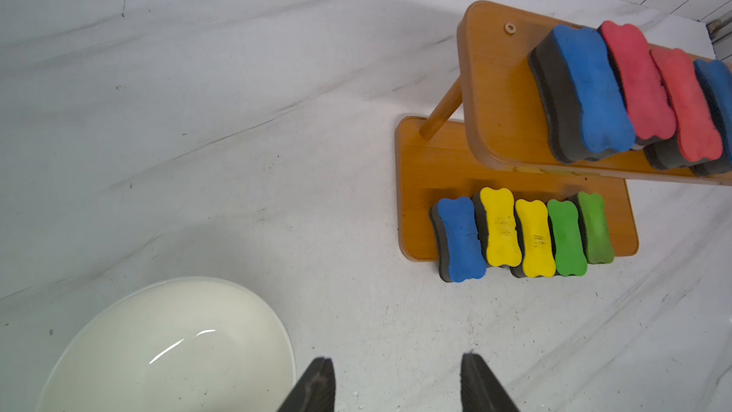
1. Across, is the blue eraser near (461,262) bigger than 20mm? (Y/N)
Y
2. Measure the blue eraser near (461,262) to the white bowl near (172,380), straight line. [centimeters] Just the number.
23.0
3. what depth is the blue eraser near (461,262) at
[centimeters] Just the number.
25.7
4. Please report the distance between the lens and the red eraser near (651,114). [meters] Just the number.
0.168
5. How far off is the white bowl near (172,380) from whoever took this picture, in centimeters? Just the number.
20.9
